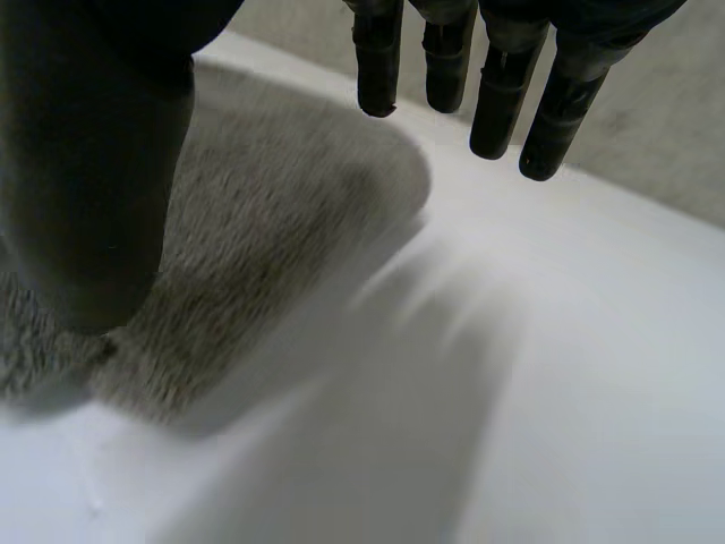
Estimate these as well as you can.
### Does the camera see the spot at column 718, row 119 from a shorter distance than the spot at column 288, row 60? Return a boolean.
True

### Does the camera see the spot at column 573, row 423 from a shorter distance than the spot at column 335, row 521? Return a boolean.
False

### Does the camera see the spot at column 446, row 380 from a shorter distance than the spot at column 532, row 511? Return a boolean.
False

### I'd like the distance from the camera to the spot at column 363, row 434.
16.4 cm

